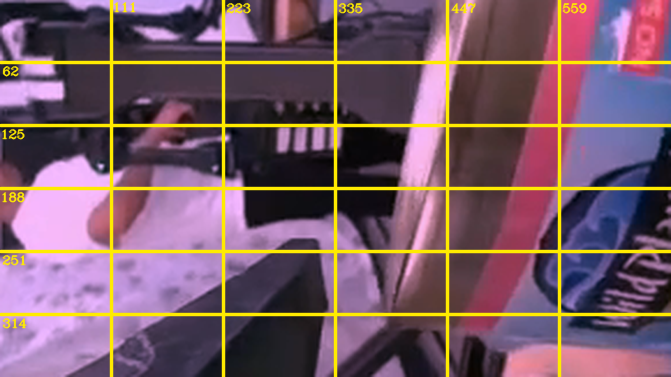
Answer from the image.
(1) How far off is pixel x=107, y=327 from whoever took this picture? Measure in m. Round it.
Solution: 3.5 m
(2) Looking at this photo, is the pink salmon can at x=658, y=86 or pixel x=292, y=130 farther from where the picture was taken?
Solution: Pixel x=292, y=130
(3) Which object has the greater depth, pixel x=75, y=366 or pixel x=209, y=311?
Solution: Pixel x=75, y=366
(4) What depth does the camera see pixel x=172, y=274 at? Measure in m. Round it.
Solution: 3.7 m
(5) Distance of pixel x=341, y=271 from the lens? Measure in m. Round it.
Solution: 3.5 m
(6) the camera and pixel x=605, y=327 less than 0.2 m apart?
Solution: Yes
